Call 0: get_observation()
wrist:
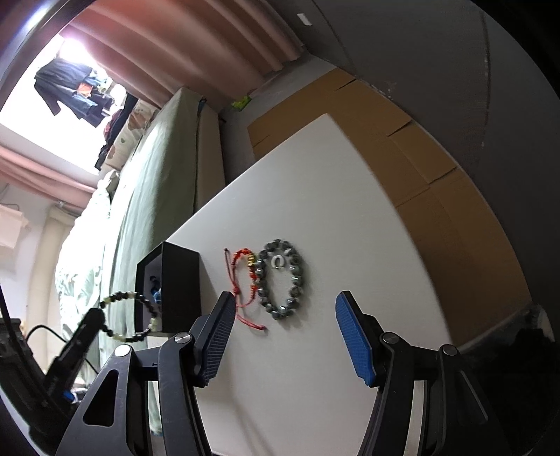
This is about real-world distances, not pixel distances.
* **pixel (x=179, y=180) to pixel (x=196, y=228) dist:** 47.2 centimeters.
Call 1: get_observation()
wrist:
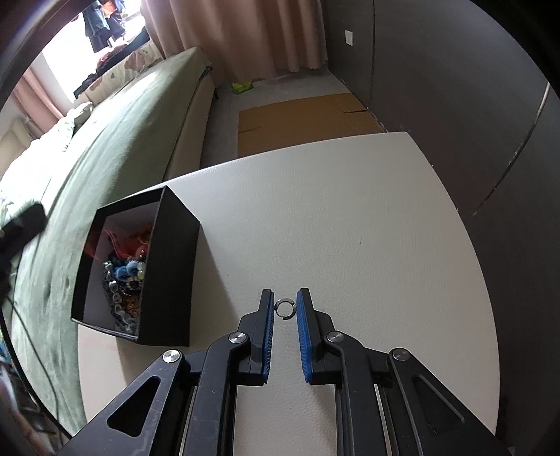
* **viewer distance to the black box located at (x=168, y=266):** 14.7 centimeters.
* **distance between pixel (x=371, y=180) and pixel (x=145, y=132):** 55.5 centimeters.
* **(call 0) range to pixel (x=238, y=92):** 125.9 centimeters.
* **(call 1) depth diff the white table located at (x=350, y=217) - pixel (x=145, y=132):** -26.2 centimeters.
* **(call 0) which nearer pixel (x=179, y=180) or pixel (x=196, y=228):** Pixel (x=196, y=228).
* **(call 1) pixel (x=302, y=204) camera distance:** 18.1 centimeters.
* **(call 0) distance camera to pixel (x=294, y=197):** 21.1 centimeters.
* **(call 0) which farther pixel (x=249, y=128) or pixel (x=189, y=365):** Pixel (x=249, y=128).
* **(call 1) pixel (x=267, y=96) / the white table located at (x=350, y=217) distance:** 127.7 centimeters.
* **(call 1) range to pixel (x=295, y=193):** 18.7 centimeters.
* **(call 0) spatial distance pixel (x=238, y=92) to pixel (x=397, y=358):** 167.2 centimeters.
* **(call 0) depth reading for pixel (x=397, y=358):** 6.3 centimeters.
